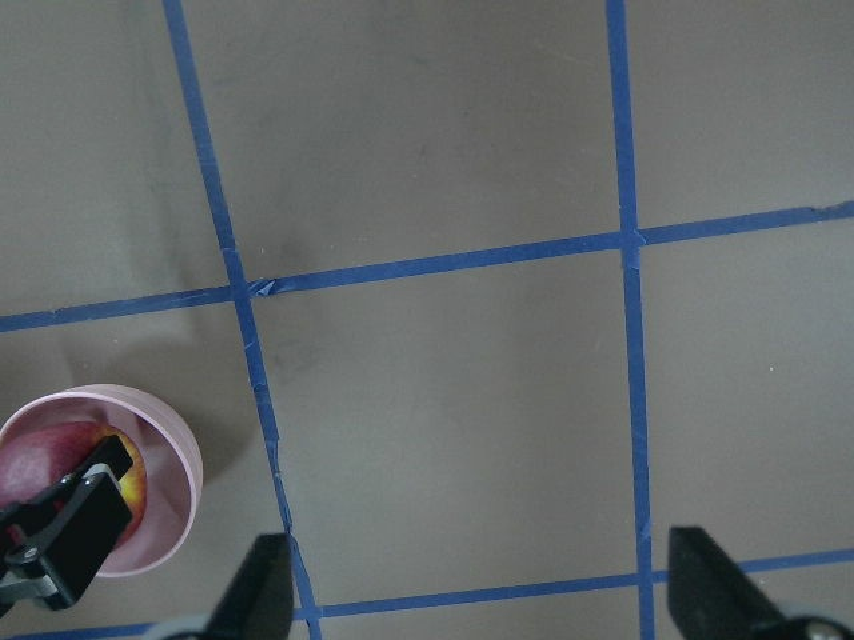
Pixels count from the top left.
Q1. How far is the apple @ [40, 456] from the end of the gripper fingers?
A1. 11.1 in, roughly.

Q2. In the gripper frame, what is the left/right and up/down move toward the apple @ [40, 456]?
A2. It's 8.8 in to the left and 1.3 in down in the gripper's frame.

